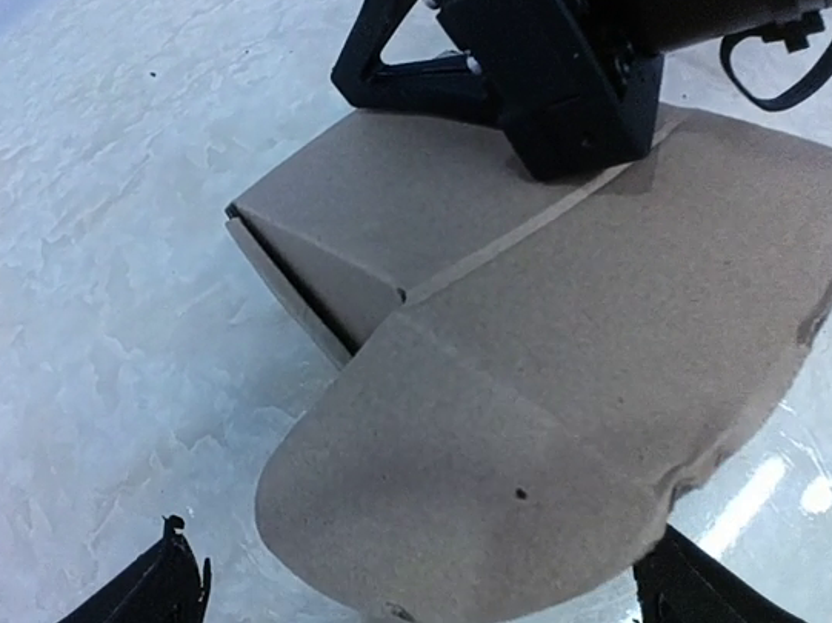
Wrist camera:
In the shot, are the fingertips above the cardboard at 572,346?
No.

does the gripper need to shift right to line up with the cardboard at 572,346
yes

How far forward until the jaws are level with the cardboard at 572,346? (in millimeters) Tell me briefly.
Something like 7 mm.

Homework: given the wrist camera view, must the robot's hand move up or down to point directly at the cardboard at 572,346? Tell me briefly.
Up, in the image.

